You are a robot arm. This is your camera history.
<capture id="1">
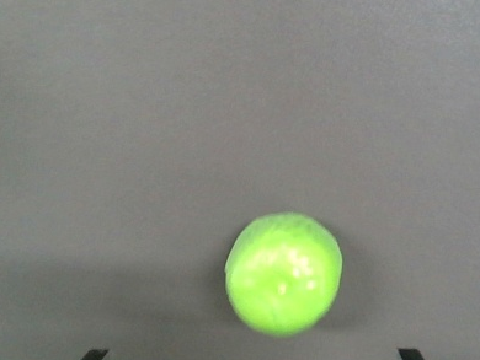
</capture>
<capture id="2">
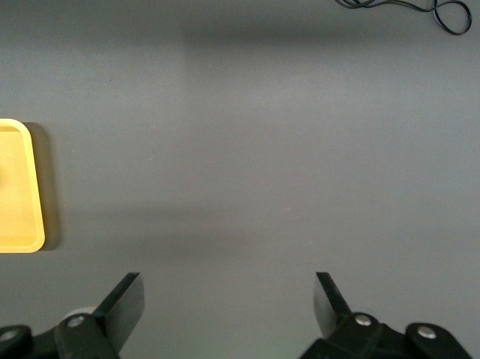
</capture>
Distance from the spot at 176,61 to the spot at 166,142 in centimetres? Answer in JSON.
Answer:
{"result_cm": 15.0}
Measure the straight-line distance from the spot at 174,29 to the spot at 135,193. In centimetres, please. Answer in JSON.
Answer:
{"result_cm": 32.0}
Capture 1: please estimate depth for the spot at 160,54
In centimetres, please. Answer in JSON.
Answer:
{"result_cm": 33.3}
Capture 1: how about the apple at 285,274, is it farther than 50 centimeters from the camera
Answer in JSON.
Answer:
{"result": false}
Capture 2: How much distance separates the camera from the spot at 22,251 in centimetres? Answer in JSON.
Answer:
{"result_cm": 58.0}
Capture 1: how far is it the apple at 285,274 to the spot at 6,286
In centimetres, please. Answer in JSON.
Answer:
{"result_cm": 22.1}
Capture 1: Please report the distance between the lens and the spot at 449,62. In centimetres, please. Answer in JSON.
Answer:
{"result_cm": 31.0}
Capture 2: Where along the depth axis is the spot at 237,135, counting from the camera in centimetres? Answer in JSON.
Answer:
{"result_cm": 55.9}
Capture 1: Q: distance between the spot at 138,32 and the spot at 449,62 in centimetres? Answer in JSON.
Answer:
{"result_cm": 21.1}
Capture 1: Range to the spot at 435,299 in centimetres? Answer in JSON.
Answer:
{"result_cm": 32.6}
